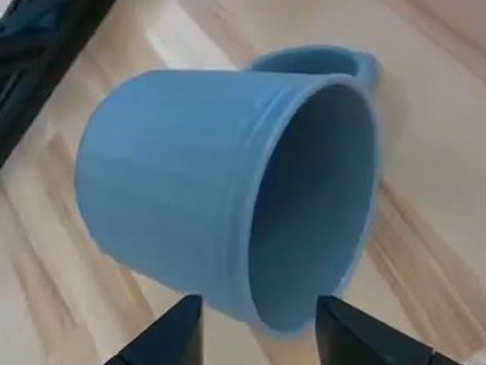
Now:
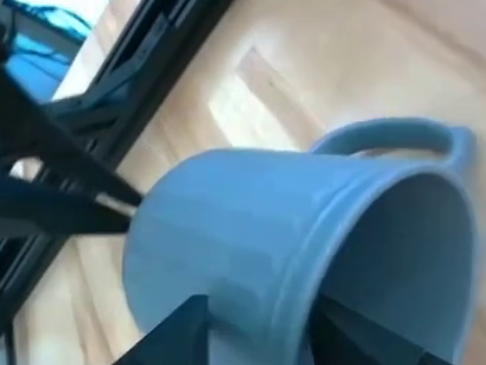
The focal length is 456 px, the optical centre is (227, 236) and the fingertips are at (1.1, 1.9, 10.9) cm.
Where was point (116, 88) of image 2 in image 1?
[42, 15]
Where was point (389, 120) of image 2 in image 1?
[311, 47]
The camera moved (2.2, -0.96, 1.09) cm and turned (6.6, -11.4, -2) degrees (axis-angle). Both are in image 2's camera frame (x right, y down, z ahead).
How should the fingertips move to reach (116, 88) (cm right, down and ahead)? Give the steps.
Match in image 1: (42, 15)
Lens distortion: small
With the camera's turn undone = (42, 15) rotated by (-6.6, 11.4, 2) degrees = (153, 83)
Shift in x = 153 - 116 = 37 px
Pixels from centre = 153 - 227 = -74 px
Depth = (focal length * move right - pixels from centre * move ahead) / shift = (456 * 2.2 - (-74) * 1.09) / 37 = (1003.2 - (-80.66)) / 37 = 1083.86 / 37 = 29.3 cm
Right of the camera = (x - centre x) * depth / focal length = (116 - 227) * 29.3 / 456 = -7.1 cm
Down from the camera = (y - centre y) * depth / focal length = (88 - 236) * 29.3 / 456 = -9.5 cm
From the fingertips = (right, down, depth) - fingertips = (-7.1, -9.5, 29.3) - (1.1, 1.9, 10.9) = (-8.2, -11.4, 18.4) cm
Would the fingertips close on that exact spot? no
